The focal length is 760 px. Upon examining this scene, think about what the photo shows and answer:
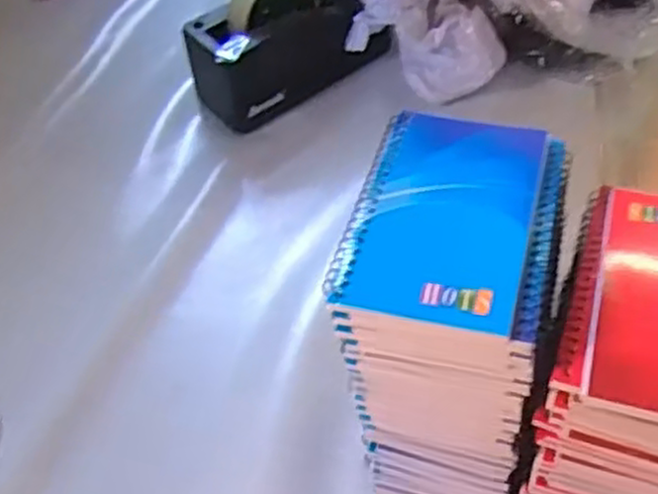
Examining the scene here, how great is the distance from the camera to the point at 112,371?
0.55 metres

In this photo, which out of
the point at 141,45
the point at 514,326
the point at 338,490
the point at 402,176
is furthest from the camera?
the point at 141,45

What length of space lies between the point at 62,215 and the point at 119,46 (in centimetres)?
20.2

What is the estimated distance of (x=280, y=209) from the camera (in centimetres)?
64.2

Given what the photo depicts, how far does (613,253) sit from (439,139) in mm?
106

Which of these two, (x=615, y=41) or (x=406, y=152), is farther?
(x=615, y=41)

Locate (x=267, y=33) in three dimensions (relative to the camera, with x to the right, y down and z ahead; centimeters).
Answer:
(-5.6, -19.6, 69.3)

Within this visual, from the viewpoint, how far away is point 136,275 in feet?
2.07

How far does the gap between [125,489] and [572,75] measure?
533 mm

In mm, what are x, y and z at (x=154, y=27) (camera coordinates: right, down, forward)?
(-188, -237, 820)

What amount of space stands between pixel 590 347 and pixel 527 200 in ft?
0.24

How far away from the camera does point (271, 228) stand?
2.050 ft

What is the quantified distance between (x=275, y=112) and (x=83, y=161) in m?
0.20

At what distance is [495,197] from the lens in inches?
14.35

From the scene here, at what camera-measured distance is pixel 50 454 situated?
1.746 ft

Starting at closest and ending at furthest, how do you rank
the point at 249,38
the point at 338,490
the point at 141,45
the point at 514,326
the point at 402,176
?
the point at 514,326
the point at 402,176
the point at 338,490
the point at 249,38
the point at 141,45

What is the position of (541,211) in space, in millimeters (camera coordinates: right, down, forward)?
(104, -17, 366)

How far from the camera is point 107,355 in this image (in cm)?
56.2

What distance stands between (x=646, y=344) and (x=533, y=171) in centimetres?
9.7

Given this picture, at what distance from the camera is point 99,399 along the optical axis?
1.779 feet

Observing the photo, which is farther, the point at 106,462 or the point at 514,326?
the point at 106,462

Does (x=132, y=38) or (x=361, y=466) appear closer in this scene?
(x=361, y=466)

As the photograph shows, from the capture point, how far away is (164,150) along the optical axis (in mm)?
711
